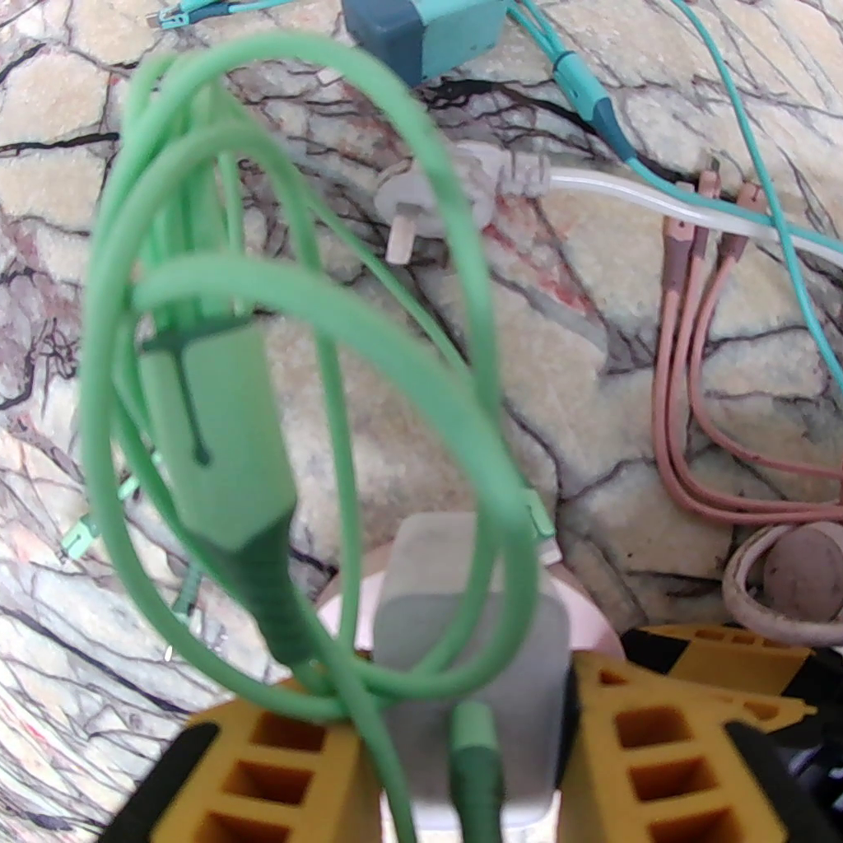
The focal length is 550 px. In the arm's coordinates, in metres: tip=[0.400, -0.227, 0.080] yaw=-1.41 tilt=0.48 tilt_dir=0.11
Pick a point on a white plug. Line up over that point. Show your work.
White plug: at (490, 171)
Going straight down, the gripper lands at: (443, 659)
Gap right in the picture ≈ 0.014 m
Gap up in the picture ≈ 0.112 m
Picture right, in the arm's axes = (cos(yaw), sin(yaw)) = (cos(-1.41), sin(-1.41)) = (0.160, -0.987)
Picture up, in the arm's axes = (-sin(yaw), cos(yaw)) = (0.987, 0.160)
Move = gap right × picture right + gap up × picture up = 0.014 × (0.160, -0.987) + 0.112 × (0.987, 0.160) = (0.113, 0.004) m
Target = tip + move = (0.400, -0.227) + (0.113, 0.004) = (0.513, -0.223) m
Distance to move = √(0.113² + 0.004²) = 0.113 m
Lined up before moving (within 0.02 m)? 0.113 ≥ 0.02, so no
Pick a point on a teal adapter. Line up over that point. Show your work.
Teal adapter: at (424, 39)
Going straight down, the gripper lands at: (443, 659)
Gap right in the picture ≈ -0.006 m
Gap up in the picture ≈ 0.151 m
Picture right, in the arm's axes = (cos(yaw), sin(yaw)) = (cos(-1.41), sin(-1.41)) = (0.160, -0.987)
Picture up, in the arm's axes = (-sin(yaw), cos(yaw)) = (0.987, 0.160)
Move = gap right × picture right + gap up × picture up = -0.006 × (0.160, -0.987) + 0.151 × (0.987, 0.160) = (0.148, 0.030) m
Target = tip + move = (0.400, -0.227) + (0.148, 0.030) = (0.548, -0.197) m
Distance to move = √(0.148² + 0.030²) = 0.151 m
Lined up before moving (within 0.02 m)? 0.151 ≥ 0.02, so no
